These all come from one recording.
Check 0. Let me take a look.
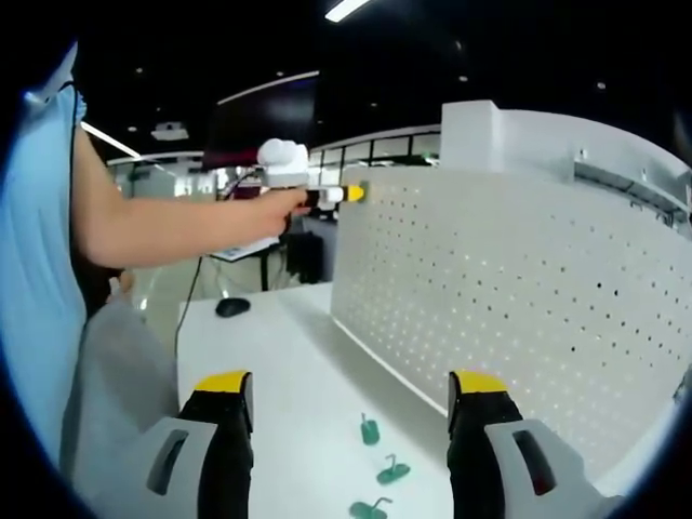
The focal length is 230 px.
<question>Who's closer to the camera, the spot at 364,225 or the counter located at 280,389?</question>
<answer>The counter located at 280,389.</answer>
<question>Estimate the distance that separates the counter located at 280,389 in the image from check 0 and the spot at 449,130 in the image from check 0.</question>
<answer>10 feet.</answer>
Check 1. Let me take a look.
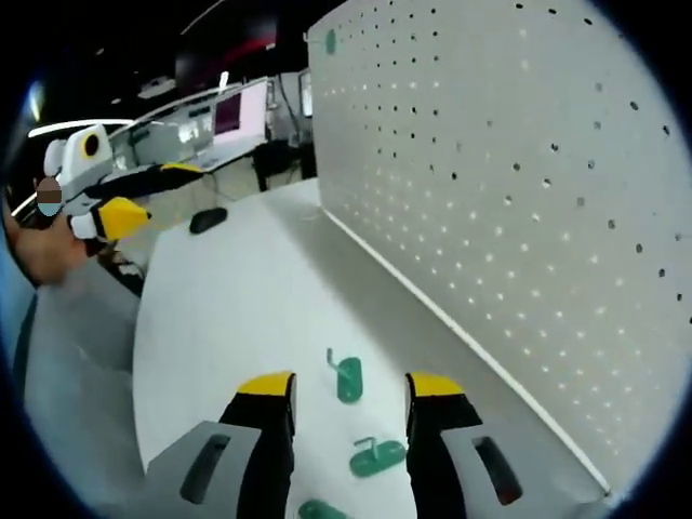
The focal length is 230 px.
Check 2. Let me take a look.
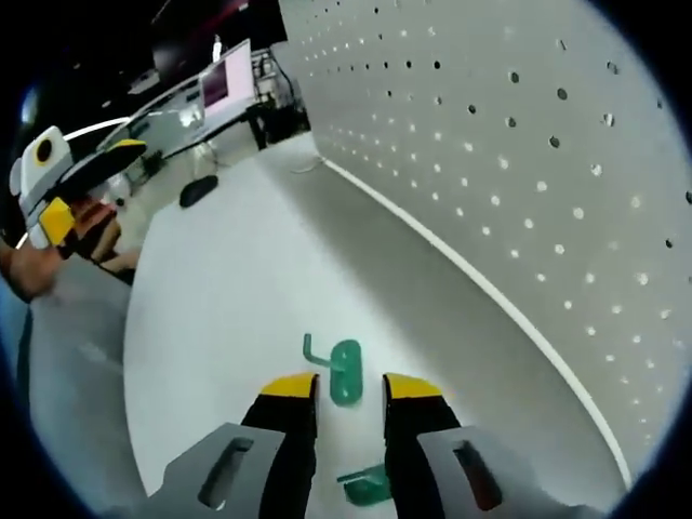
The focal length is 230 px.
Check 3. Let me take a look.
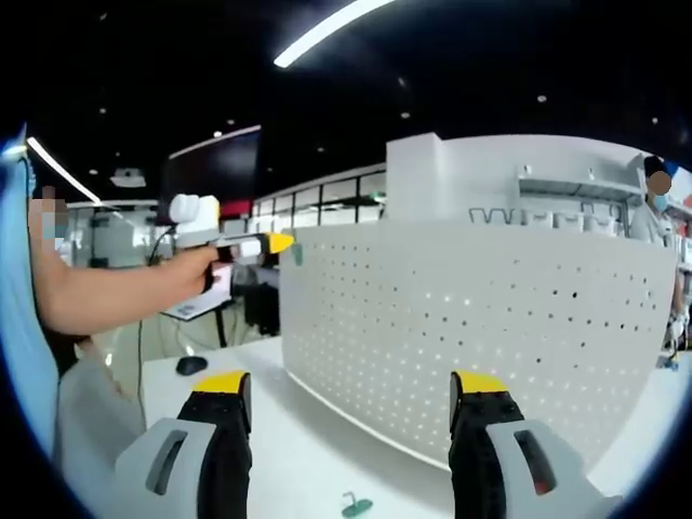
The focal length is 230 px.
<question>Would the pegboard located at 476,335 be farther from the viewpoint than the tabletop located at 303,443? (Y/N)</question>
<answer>N.</answer>
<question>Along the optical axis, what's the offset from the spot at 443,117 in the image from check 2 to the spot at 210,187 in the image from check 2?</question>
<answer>1 foot.</answer>
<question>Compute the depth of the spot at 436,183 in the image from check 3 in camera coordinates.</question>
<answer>8 feet.</answer>
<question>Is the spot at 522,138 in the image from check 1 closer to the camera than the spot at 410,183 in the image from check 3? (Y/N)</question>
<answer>Y.</answer>
